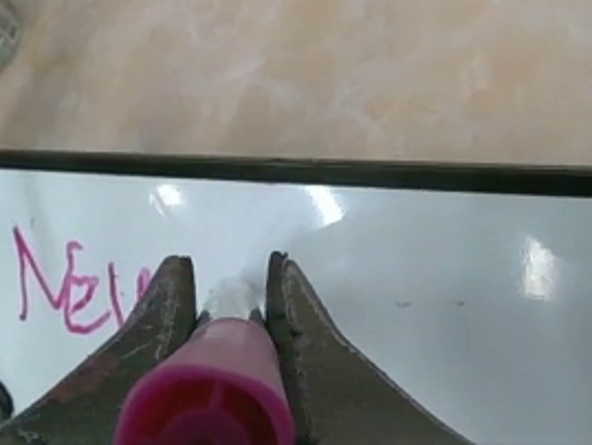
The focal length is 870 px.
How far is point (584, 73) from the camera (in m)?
0.335
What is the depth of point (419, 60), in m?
0.378
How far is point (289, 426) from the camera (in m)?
0.074
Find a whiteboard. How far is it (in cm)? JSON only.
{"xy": [557, 322], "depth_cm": 17.6}
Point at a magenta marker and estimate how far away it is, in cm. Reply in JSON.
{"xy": [205, 432], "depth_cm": 7.2}
